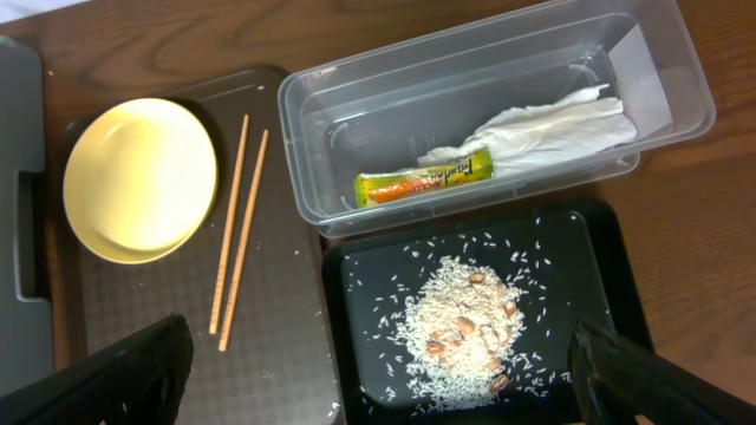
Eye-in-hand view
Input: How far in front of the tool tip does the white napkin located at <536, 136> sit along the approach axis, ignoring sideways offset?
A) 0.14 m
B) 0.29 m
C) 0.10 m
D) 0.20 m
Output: B
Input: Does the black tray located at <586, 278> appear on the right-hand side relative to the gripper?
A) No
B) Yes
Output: B
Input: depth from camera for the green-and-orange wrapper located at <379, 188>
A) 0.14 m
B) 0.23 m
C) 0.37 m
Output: C
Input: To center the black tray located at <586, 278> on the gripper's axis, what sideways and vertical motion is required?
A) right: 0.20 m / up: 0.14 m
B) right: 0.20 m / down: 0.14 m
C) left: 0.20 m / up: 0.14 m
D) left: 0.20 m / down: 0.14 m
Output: B
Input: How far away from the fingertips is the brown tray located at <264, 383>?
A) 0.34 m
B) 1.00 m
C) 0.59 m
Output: A
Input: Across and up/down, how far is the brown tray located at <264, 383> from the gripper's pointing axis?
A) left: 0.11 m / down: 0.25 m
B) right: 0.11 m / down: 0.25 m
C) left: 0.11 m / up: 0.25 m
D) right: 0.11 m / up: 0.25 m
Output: A
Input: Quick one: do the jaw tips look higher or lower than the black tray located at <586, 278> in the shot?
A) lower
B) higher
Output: A
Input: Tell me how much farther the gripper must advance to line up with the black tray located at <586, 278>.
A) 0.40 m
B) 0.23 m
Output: B
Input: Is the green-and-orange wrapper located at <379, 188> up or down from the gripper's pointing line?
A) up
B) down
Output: B
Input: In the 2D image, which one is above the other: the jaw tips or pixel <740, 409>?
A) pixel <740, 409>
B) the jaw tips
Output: B
